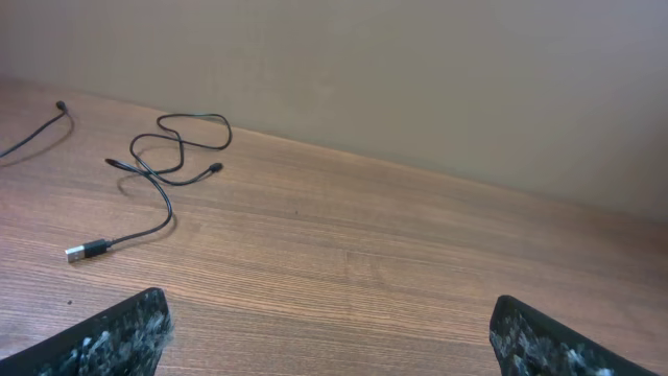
Prompt: Left/right offset of the small plug seen at [94, 249] with respect to the end effector (millimeters)? Format: JSON Positive means left.
Response: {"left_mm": 213}

Prompt: Ignoring left-right and up-down, how far ahead of the fingers along the gripper's axis is the small plug seen at [94, 249] (millimeters)? Format: JSON
Response: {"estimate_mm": 172}

